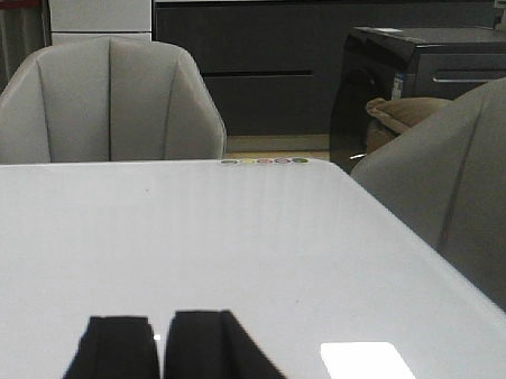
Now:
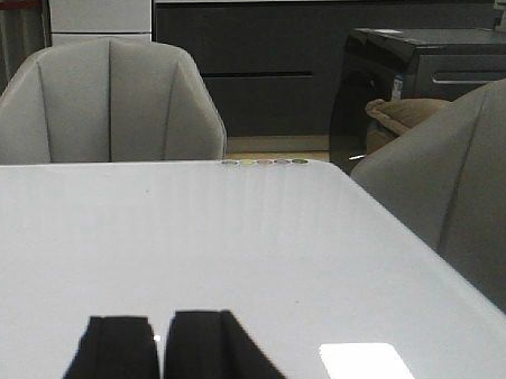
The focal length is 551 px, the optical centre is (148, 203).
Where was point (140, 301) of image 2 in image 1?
[141, 301]
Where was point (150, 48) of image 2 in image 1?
[150, 47]
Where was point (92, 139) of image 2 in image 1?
[92, 139]
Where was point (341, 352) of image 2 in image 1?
[342, 351]
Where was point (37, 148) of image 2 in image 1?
[37, 148]
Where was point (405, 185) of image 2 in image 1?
[406, 184]
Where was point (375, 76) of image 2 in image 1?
[375, 75]
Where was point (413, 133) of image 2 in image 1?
[413, 133]
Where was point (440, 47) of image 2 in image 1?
[440, 46]
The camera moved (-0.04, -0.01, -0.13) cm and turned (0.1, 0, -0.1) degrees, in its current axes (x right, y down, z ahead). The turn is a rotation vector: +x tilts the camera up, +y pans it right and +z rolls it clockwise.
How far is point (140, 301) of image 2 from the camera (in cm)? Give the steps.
Match in image 1: (141, 301)
Lens distortion: small
Corrected for the turn = (141, 301) rotated by (-0.1, 0, 0.1) degrees = (141, 302)
Shift in x = 141 - 140 = 1 px, too small to triangulate
Estimated depth ≈ 50.5 cm
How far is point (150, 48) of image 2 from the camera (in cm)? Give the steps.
Match in image 1: (150, 47)
Lens distortion: small
Corrected for the turn = (150, 47) rotated by (-0.1, 0, 0.1) degrees = (150, 48)
Shift in x = 150 - 150 = 0 px, too small to triangulate
Estimated depth ≈ 113.9 cm
